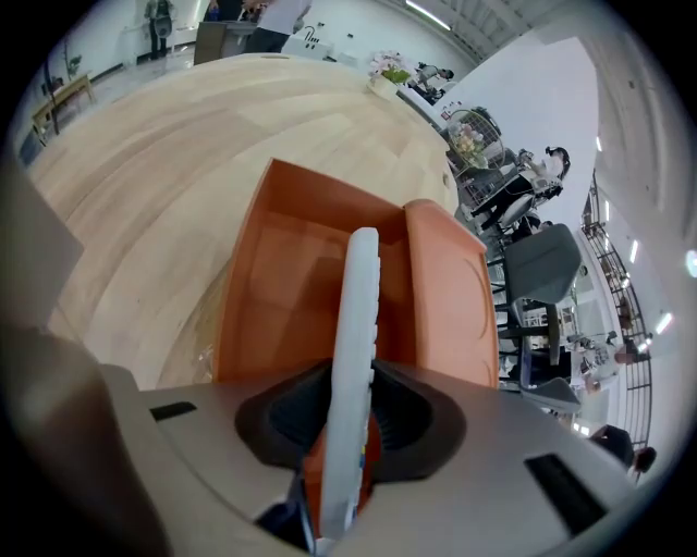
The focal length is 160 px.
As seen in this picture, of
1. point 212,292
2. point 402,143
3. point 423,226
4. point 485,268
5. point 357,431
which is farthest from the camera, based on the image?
point 402,143

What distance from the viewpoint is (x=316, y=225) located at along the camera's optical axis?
0.483 ft

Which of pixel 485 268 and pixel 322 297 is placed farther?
pixel 485 268

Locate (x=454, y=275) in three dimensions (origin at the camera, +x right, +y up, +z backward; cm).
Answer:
(9.4, 0.3, -13.6)

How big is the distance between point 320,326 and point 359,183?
7.65 inches

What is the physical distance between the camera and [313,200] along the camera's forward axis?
123 millimetres

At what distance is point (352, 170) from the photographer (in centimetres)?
21.1

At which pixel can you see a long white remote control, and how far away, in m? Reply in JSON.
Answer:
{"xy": [352, 358], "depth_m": 0.083}

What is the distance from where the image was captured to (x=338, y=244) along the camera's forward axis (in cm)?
15.3

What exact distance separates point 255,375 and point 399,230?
17.2 cm

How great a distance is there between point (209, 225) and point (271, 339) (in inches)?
4.27

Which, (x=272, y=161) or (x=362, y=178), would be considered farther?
(x=362, y=178)

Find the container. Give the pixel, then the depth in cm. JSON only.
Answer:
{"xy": [293, 284], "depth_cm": 12.7}

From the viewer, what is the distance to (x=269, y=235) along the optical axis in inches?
5.02

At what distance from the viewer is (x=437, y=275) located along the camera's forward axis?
4.86 inches

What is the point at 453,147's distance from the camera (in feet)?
3.008

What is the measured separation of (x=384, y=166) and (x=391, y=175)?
0.066 ft

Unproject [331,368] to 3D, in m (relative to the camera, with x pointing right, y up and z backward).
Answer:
(-0.011, -0.050, -0.085)

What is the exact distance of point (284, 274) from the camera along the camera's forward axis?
12.6cm
